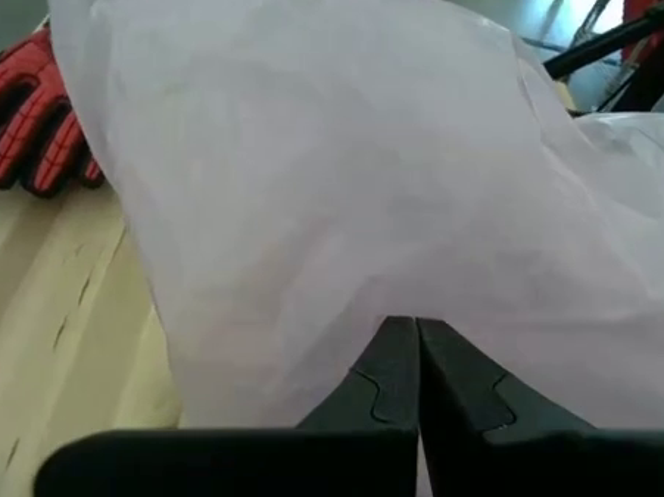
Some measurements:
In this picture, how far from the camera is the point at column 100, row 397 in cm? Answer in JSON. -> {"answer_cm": 36.9}
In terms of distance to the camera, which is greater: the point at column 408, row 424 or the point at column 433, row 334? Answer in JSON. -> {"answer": "point at column 433, row 334"}
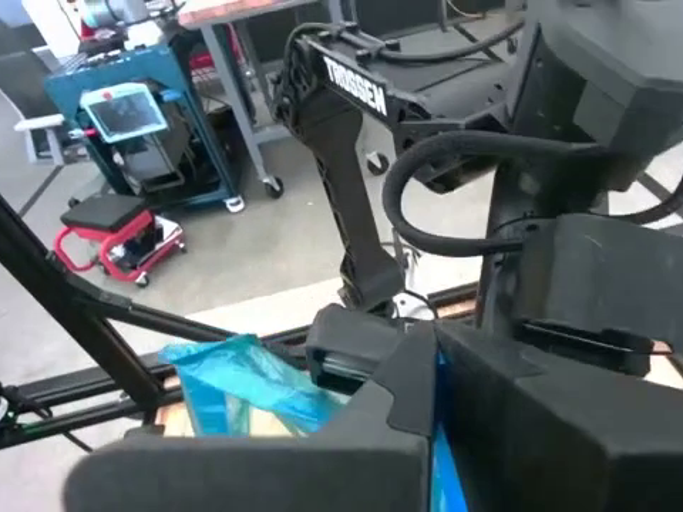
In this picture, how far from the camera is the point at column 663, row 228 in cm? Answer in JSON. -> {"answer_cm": 178.8}
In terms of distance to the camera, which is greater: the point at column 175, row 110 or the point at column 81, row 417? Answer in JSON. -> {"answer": "point at column 175, row 110"}
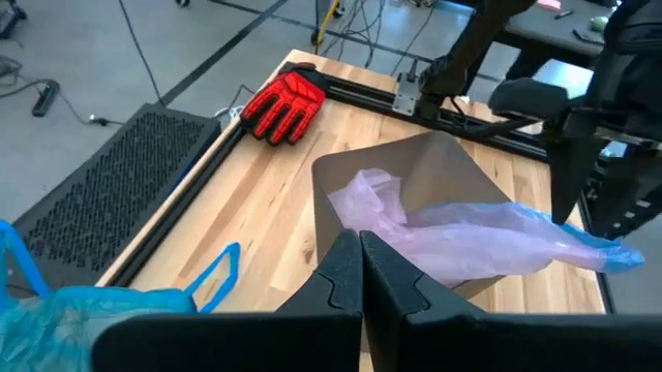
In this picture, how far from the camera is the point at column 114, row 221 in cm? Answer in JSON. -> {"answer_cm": 75.7}
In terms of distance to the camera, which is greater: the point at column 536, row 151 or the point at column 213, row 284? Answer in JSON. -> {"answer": "point at column 536, row 151"}
